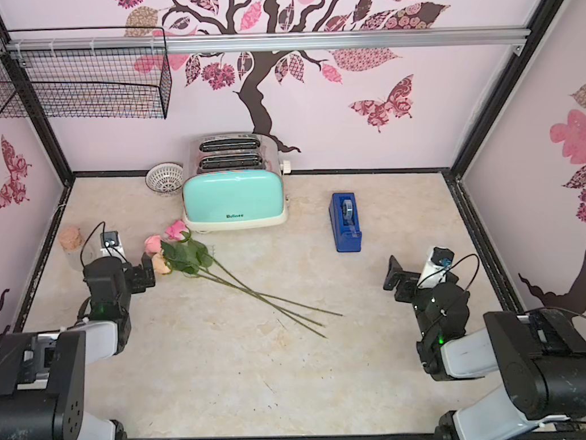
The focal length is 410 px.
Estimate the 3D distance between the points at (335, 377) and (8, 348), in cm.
62.4
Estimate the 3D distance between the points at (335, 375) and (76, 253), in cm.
64.7
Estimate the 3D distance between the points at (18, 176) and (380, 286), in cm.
93.2
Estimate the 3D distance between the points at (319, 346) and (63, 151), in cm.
88.6
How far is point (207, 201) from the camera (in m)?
1.037
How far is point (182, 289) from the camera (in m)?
0.988
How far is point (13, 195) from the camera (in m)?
1.003
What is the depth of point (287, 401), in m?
0.832
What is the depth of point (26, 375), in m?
0.503
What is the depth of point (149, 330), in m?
0.930
